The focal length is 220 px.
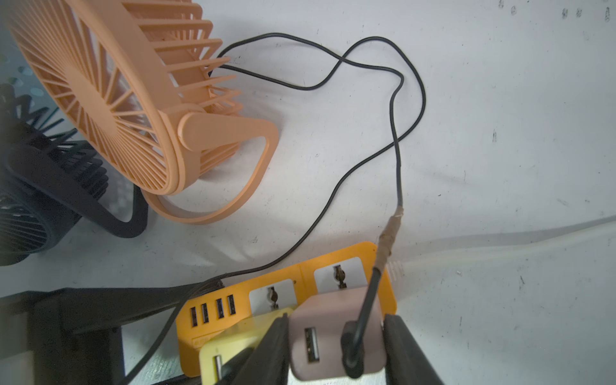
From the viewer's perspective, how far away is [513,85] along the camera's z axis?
196mm

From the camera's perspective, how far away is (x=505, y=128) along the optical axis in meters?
0.189

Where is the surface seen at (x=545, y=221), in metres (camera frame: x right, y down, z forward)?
(0.175, 0.015, 0.166)

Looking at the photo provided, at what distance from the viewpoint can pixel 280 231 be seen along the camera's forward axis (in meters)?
0.199

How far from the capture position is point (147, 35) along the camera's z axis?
119mm

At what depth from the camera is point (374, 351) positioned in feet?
0.237

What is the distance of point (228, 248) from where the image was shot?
204mm

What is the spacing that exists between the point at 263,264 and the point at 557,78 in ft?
0.998

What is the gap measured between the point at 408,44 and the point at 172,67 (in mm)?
213

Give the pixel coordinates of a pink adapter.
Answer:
[329,310]

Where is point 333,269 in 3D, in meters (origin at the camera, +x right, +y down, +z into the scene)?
(0.010, 0.047, 0.154)

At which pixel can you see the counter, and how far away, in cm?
(500, 133), 18.8 cm

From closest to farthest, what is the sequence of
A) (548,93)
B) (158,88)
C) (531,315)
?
1. (158,88)
2. (531,315)
3. (548,93)

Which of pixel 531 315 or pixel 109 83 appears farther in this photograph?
pixel 531 315

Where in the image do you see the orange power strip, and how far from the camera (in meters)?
[302,280], 0.156 meters

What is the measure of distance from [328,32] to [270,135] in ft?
0.435

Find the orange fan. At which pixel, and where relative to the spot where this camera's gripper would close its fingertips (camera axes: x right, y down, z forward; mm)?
(110,90), offset (-124, -109, 28)

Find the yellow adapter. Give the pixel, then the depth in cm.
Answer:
(233, 346), 10.9 cm

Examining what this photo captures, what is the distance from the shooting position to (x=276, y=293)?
0.157 m

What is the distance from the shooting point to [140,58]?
0.105 m

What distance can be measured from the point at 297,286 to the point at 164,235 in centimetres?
15.2

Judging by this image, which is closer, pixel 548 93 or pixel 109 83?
pixel 109 83
